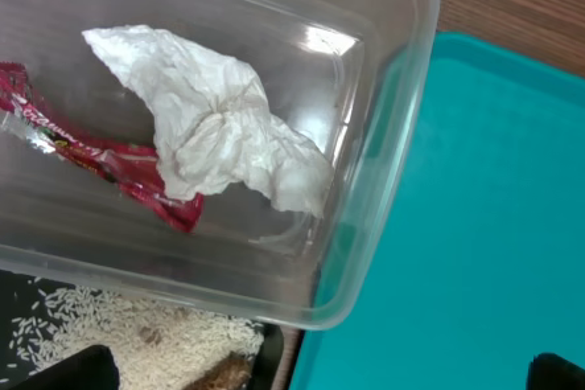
Prompt: gripper pushed 0.4 m where it points... still short of the white napkin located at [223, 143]? True or false?
Response: False.

Prompt: How far laterally do the gripper fingers have to travel to be aligned with the red wrapper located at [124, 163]?
Response: Left: 0.118 m.

Prompt: Is the large teal serving tray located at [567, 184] less than 0.7 m from where the fingers end? True or false?
Response: True.

Prompt: How far ahead of the fingertips is the red wrapper, measured along the gripper's pointing direction?
Response: 0.172 m.

Prompt: The white napkin is on the left or the right of the end effector?
Response: Left.

